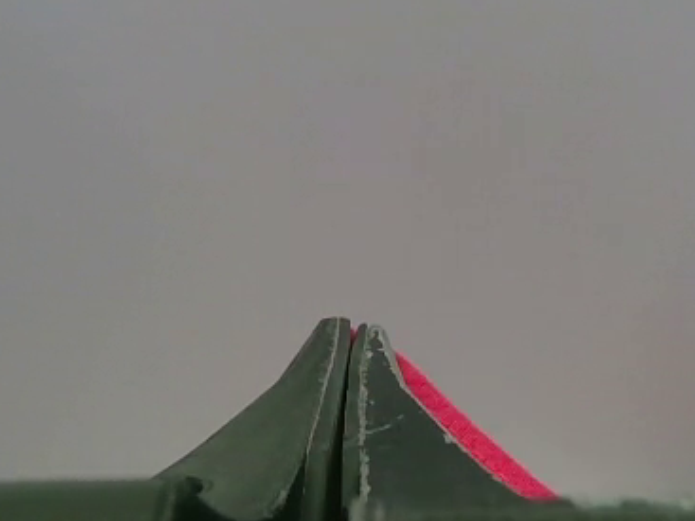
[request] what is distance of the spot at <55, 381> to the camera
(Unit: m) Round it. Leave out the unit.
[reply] 0.60
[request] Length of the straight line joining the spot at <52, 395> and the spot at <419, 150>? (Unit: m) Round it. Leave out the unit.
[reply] 0.35
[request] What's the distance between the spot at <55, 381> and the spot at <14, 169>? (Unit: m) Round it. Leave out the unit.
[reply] 0.17
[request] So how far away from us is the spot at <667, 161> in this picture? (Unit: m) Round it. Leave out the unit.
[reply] 0.65
